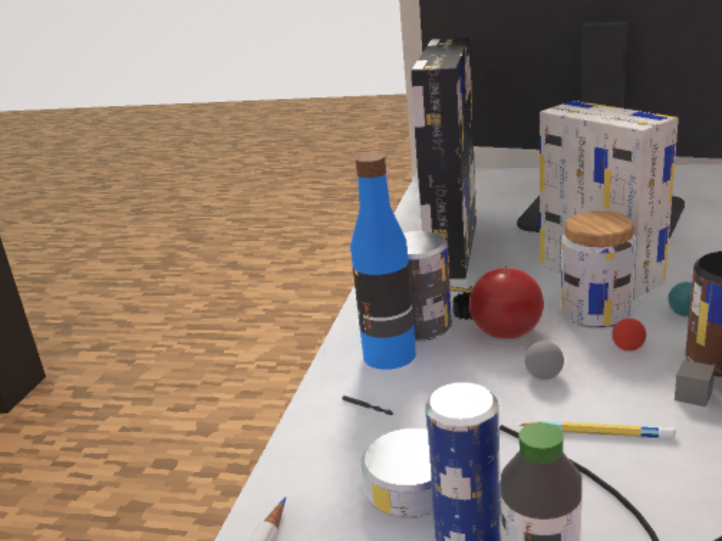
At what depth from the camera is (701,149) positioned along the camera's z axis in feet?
3.670

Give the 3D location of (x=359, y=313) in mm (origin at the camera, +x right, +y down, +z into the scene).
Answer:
(-1, 47, 883)

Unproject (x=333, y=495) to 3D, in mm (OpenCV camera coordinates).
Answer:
(-23, 198, 709)

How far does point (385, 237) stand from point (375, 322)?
0.096 meters

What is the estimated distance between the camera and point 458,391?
599 mm

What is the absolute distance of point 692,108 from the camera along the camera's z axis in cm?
110.3

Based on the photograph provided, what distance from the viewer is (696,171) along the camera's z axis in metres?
1.364

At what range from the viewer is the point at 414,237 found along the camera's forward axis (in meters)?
0.938

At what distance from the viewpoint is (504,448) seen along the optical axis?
0.745 metres

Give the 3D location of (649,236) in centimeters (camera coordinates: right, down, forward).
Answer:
(34.0, -4.0, 95.9)

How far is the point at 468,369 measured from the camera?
87.5 centimetres

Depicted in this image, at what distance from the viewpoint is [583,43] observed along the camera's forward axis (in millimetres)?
1111

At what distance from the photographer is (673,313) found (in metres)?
0.940
